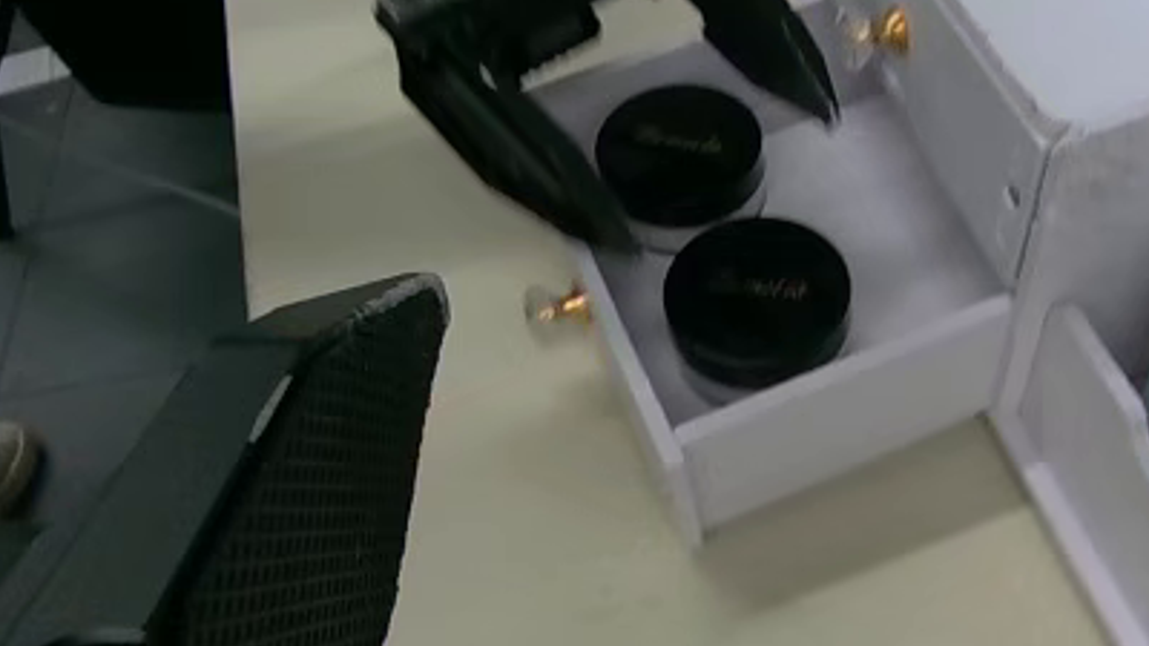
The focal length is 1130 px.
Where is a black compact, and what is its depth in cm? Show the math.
Location: (756, 291)
Opposite edges: (674, 334), (844, 264)
Size in the image = sqrt((844 - 674)^2 + (334 - 264)^2) = 184 px
Actual size ≈ 4.9 cm
Depth = focal length * actual size / size in the image = 1130 * 4.9 / 184 = 30.1 cm
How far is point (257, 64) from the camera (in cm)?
43.5
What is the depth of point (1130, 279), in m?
0.277
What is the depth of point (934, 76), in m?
0.294
